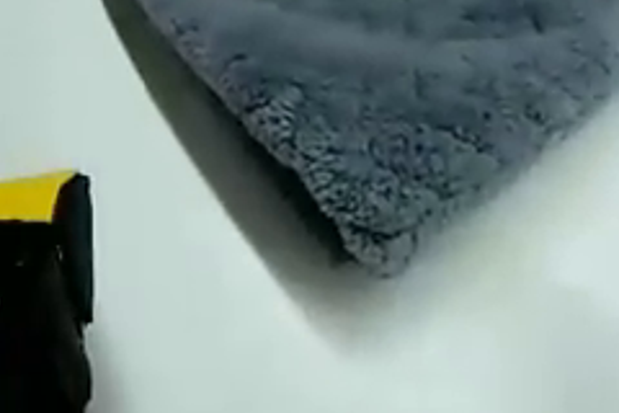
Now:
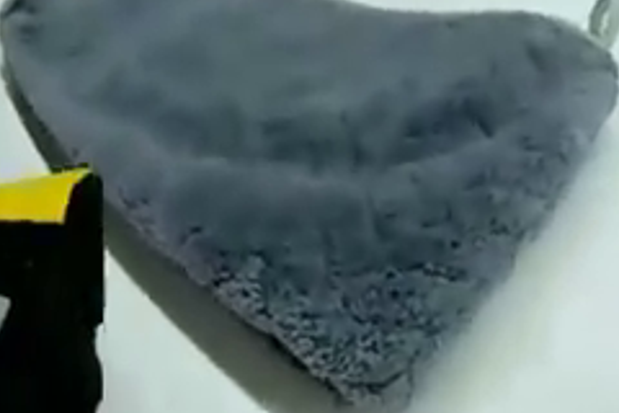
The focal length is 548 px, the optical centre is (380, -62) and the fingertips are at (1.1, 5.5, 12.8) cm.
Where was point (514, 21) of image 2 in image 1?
out of view
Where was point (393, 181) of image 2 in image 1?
[440, 54]
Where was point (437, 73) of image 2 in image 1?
out of view
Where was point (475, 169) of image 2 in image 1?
[520, 56]
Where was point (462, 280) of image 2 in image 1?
[488, 153]
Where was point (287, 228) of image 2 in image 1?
[330, 71]
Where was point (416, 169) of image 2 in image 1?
[465, 47]
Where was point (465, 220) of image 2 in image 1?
[502, 95]
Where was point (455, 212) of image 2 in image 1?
[494, 84]
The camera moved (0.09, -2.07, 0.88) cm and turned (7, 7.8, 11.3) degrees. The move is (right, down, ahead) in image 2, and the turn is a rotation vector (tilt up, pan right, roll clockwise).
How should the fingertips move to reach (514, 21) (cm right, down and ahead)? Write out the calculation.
In image 1: out of view, so can't triangulate
Estimated depth ≈ 23.2 cm
Right of the camera ≈ 5.8 cm
Down from the camera ≈ 3.6 cm
Offset = (right, down, depth) - fingertips = (5.8, 3.6, 23.2) - (1.1, 5.5, 12.8) = (4.7, -1.9, 10.4) cm
Between the fingers? no
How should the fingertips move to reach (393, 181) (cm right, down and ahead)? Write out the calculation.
In image 1: (440, 54)
Lens distortion: too large to triangulate
Estimated depth ≈ 15.3 cm
Right of the camera ≈ 0.4 cm
Down from the camera ≈ 7.3 cm
Offset = (right, down, depth) - fingertips = (0.4, 7.3, 15.3) - (1.1, 5.5, 12.8) = (-0.7, 1.8, 2.5) cm
Between the fingers? no
